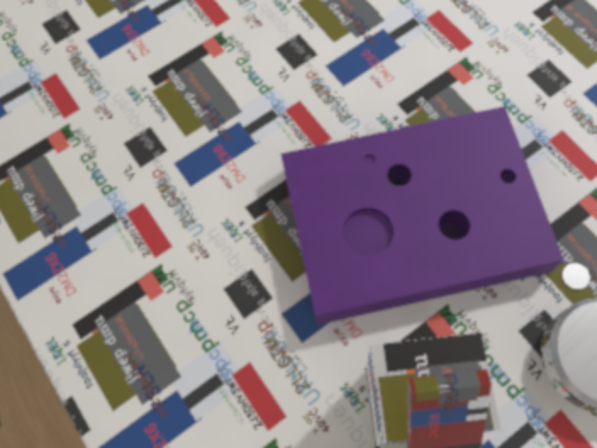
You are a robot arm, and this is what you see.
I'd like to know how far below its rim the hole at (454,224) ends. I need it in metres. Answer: 0.032
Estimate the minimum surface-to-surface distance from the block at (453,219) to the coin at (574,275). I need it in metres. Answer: 0.009
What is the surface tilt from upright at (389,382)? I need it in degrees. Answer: 90
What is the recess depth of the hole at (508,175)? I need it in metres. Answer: 0.011
